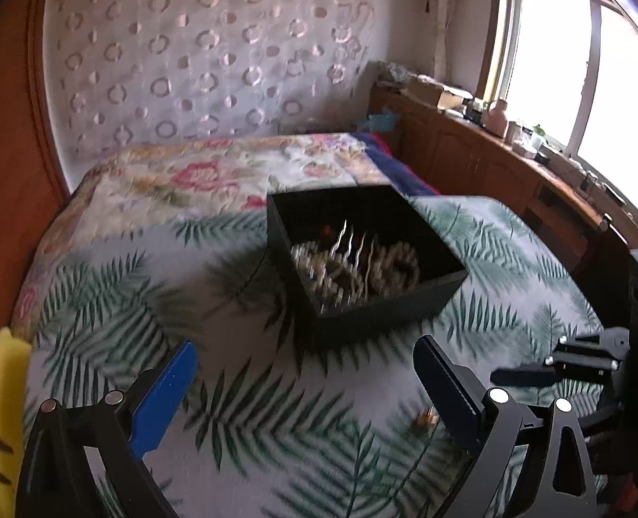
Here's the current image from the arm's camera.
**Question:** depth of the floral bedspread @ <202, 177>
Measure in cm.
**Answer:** 89.2 cm

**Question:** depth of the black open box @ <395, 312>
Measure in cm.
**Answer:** 17.5 cm

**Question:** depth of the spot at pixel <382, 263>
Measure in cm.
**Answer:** 22.3 cm

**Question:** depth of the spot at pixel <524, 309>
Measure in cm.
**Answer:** 23.5 cm

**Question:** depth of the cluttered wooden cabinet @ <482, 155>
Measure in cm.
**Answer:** 117.9 cm

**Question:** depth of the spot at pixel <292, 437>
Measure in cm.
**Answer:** 13.9 cm

